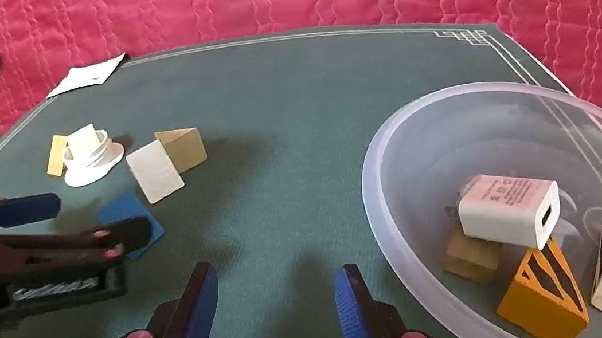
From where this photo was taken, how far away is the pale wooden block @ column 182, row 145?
Roughly 26 cm
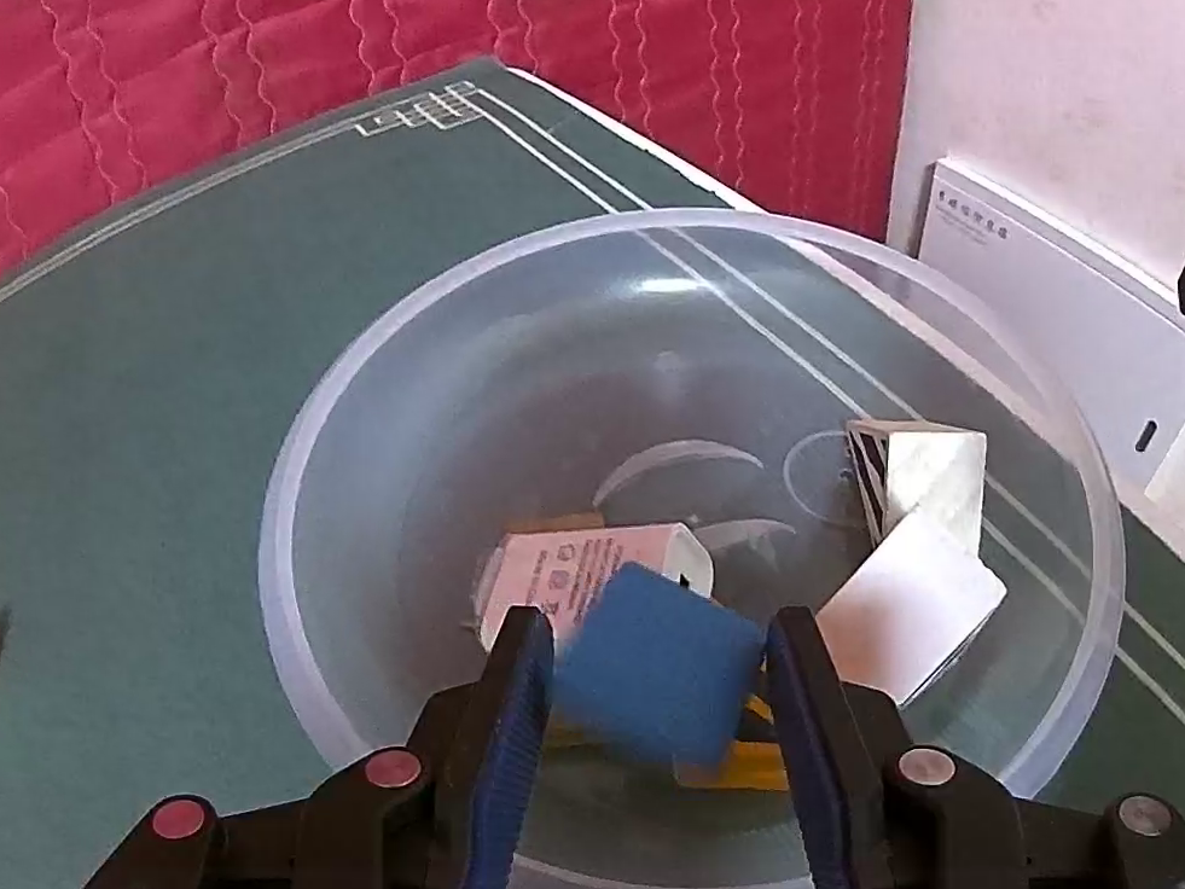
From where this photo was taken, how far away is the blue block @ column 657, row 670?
Roughly 11 cm
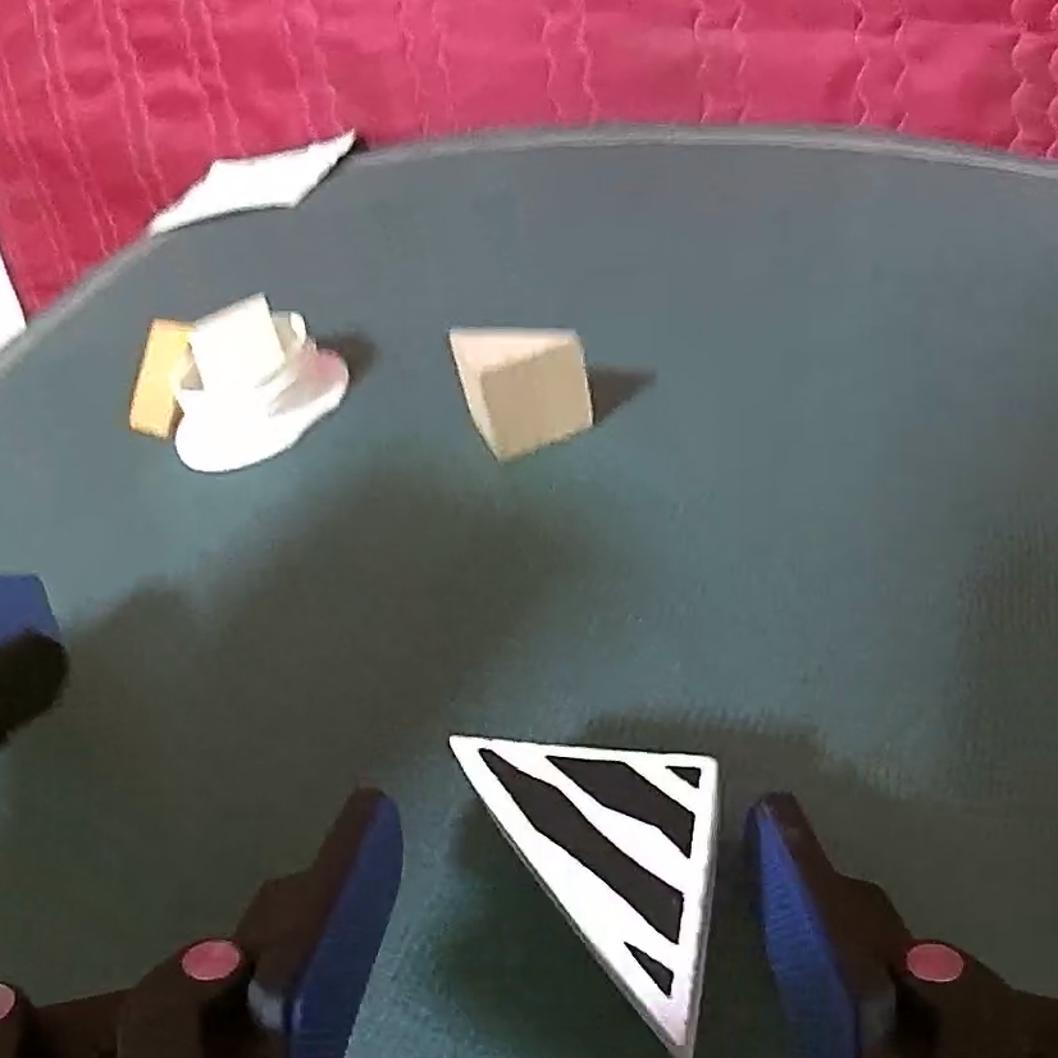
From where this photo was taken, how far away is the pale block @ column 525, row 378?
Roughly 20 cm
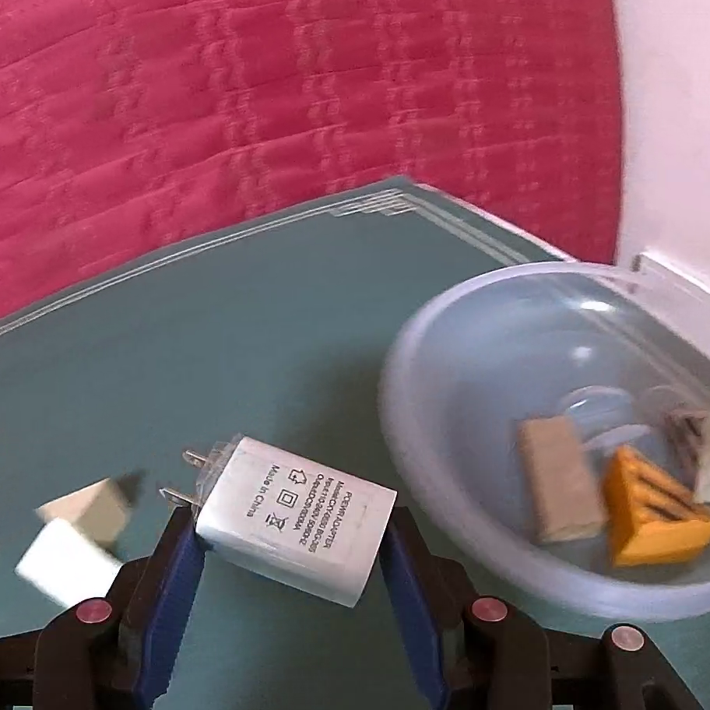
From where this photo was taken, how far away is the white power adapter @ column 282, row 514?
Roughly 11 cm
